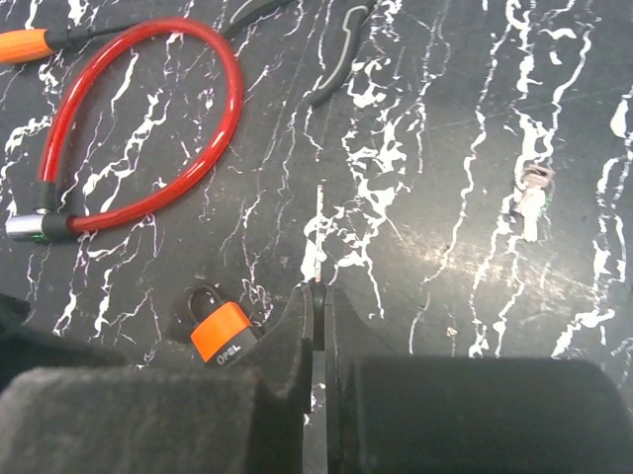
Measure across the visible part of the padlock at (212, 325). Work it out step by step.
True size ≈ 4.2 cm
Edges: (193, 342), (237, 305)
Size in the image = √((237 − 193)² + (342 − 305)²) = 57 px
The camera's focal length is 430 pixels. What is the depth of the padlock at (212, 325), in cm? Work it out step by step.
Distance from the camera = focal length × true size ÷ size in the image = 430 × 4.2 ÷ 57 = 31.7 cm
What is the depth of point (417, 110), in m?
0.327
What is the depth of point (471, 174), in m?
0.311
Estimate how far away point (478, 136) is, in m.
0.314
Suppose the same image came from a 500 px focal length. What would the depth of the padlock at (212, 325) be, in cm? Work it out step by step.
Distance from the camera = focal length × true size ÷ size in the image = 500 × 4.2 ÷ 57 = 36.8 cm
